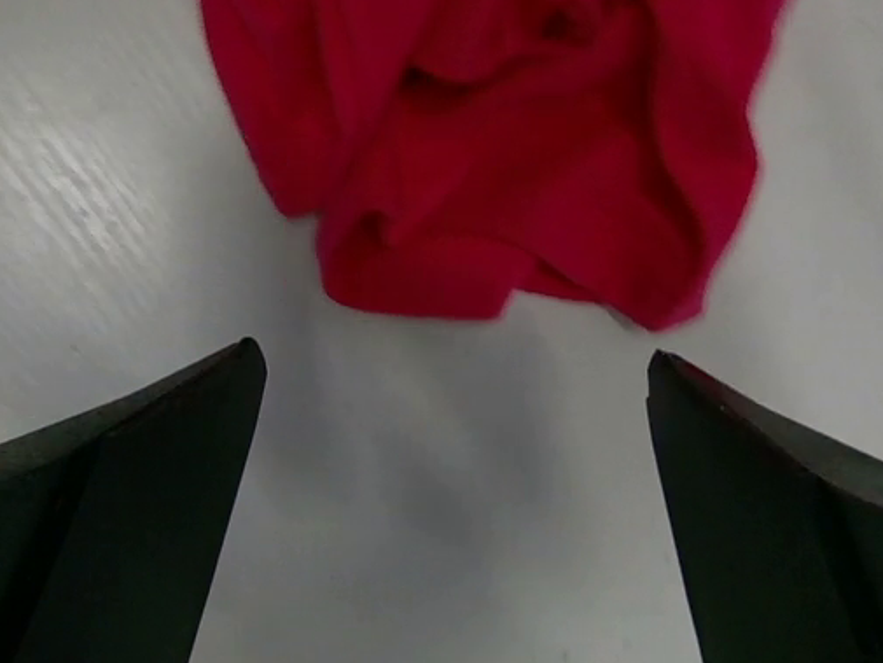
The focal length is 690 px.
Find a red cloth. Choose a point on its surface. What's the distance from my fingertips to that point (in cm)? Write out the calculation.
Where the fingertips would meet: pixel (452, 364), depth ≈ 14.9 cm
Red cloth: pixel (488, 63), depth ≈ 16.1 cm
Ahead = object depth − fingertip depth = 16.1 − 14.9 = 1.2 cm
Right of the fingertips ≈ 0.8 cm
Down from the fingertips ≈ -6.9 cm
Straight-line distance = √(ahead² + right² + down²) = √(1.2² + 0.8² + (-6.9)²) = 7.0 cm
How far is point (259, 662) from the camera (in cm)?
21.4
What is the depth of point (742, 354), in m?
0.24
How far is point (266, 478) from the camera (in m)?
0.20
